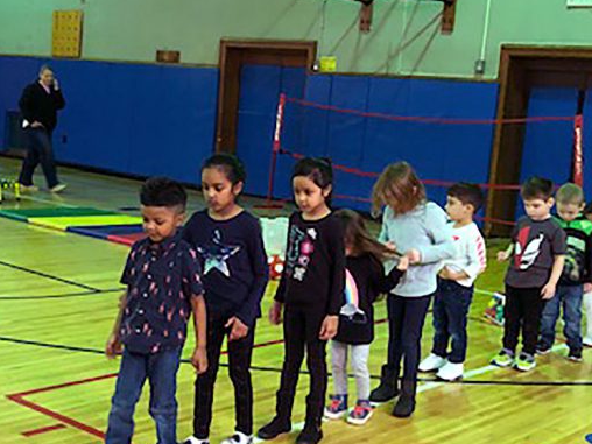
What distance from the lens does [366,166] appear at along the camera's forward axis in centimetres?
1330

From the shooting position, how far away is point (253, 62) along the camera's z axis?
48.4 feet

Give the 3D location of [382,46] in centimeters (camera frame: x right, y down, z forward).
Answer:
(116, -235, 1308)

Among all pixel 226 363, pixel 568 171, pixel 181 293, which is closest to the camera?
pixel 181 293

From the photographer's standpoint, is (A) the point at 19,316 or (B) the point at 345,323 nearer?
(B) the point at 345,323

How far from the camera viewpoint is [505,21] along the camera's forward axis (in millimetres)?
11910

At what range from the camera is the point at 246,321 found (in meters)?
3.83

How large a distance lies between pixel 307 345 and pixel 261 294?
50 cm

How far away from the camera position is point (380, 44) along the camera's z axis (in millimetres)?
13099

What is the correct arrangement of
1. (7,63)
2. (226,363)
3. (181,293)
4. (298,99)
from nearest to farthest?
(181,293) < (226,363) < (298,99) < (7,63)

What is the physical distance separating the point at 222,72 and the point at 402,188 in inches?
414

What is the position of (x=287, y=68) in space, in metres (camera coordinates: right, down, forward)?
(-0.13, -2.25, 14.32)

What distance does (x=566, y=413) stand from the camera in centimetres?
512

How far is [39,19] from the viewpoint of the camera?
1760 cm

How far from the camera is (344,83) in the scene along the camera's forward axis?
13.4 metres

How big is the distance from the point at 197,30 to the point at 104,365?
10591mm

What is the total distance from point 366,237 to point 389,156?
872cm

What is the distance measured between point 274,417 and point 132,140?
1207 centimetres

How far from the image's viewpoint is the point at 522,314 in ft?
19.2

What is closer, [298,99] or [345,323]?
[345,323]

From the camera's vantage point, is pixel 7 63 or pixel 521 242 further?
pixel 7 63

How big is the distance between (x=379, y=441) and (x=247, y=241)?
1248mm

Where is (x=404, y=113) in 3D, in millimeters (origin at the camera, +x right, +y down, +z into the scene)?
(1429, -1421, 12847)
